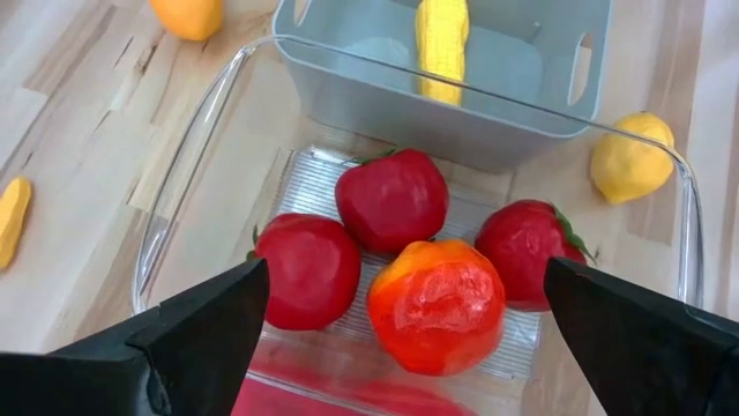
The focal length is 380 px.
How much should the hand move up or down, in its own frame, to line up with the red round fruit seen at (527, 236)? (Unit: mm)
The gripper should go 28 mm down.
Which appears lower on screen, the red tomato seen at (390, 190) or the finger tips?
In the picture, the finger tips appear lower than the red tomato seen at (390, 190).
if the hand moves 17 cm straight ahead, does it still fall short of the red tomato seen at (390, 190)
No
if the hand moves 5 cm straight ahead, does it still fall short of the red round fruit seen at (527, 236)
Yes
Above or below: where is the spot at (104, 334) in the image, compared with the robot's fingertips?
The spot at (104, 334) appears below the robot's fingertips in the image.
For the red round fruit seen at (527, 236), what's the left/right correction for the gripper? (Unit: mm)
Should be 75 mm right.
